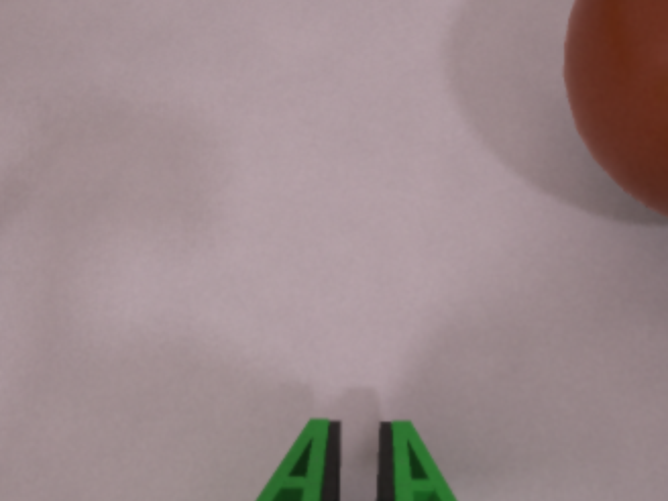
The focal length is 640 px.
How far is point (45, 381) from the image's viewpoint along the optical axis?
12.4 cm

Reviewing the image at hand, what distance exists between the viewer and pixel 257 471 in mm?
110

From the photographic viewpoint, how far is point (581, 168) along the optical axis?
119 mm

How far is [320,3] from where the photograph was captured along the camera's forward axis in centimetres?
14.9

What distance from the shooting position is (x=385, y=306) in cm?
11.6

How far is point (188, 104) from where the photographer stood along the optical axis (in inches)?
5.68

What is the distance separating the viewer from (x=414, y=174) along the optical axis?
0.126 meters

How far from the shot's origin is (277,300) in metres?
0.121
